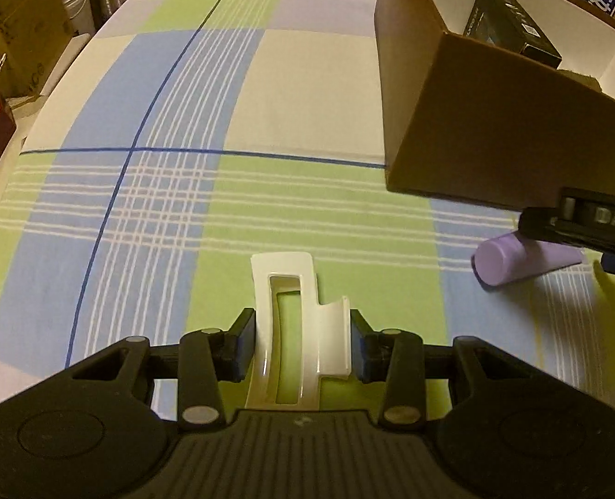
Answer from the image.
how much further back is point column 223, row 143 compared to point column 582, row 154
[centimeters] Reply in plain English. Roughly 7.6 cm farther from the camera.
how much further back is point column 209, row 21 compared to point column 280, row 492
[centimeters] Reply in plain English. Roughly 26.2 cm farther from the camera.
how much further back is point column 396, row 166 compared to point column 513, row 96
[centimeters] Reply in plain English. Roughly 6.7 cm farther from the camera.
